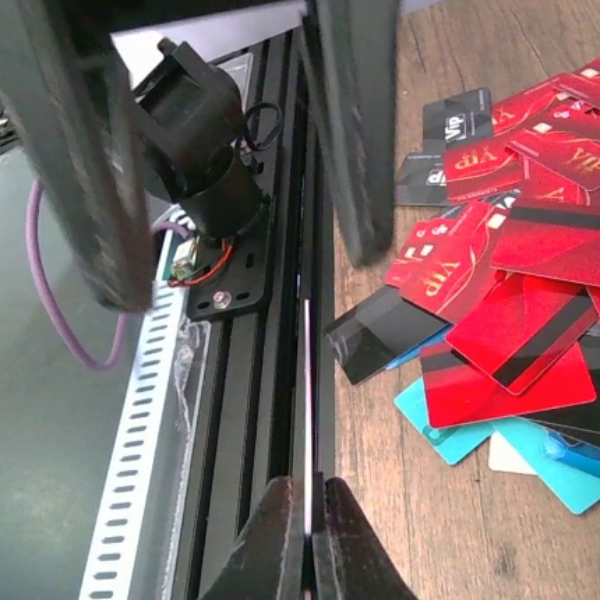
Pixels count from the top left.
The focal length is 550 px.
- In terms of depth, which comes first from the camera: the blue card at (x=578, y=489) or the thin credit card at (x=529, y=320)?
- The blue card.
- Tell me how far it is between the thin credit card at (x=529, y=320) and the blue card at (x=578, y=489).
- 0.094 metres.
